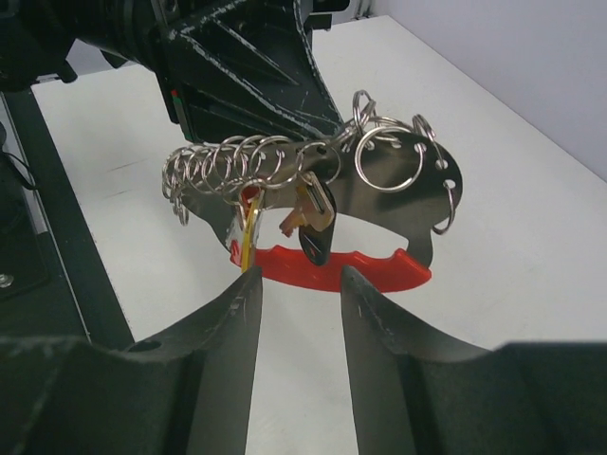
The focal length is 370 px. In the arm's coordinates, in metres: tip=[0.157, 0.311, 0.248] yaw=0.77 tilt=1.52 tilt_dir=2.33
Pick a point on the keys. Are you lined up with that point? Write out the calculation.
Keys: pixel (311, 223)
Going straight down, the gripper lands at: (270, 401)
Gap right in the picture ≈ 0.003 m
Gap up in the picture ≈ 0.020 m
Picture right, in the arm's axes = (cos(yaw), sin(yaw)) = (cos(0.77), sin(0.77)) = (0.718, 0.696)
Picture up, in the arm's axes = (-sin(yaw), cos(yaw)) = (-0.696, 0.718)
Move = gap right × picture right + gap up × picture up = 0.003 × (0.718, 0.696) + 0.020 × (-0.696, 0.718) = (-0.012, 0.016) m
Target = tip + move = (0.157, 0.311) + (-0.012, 0.016) = (0.145, 0.327) m
Distance to move = √((-0.012)² + 0.016²) = 0.02000 m
Lined up (within 0.02 m)? 0.02000 ≥ 0.02, so no
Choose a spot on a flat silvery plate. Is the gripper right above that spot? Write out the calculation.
Flat silvery plate: pixel (398, 204)
Going straight down, the gripper lands at: (270, 401)
Gap right in the picture ≈ 0.034 m
Gap up in the picture ≈ 0.017 m
Picture right, in the arm's axes = (cos(yaw), sin(yaw)) = (cos(0.77), sin(0.77)) = (0.718, 0.696)
Picture up, in the arm's axes = (-sin(yaw), cos(yaw)) = (-0.696, 0.718)
Move = gap right × picture right + gap up × picture up = 0.034 × (0.718, 0.696) + 0.017 × (-0.696, 0.718) = (0.013, 0.036) m
Target = tip + move = (0.157, 0.311) + (0.013, 0.036) = (0.170, 0.347) m
Distance to move = √(0.013² + 0.036²) = 0.038 m
Lined up (within 0.02 m)? 0.038 ≥ 0.02, so no
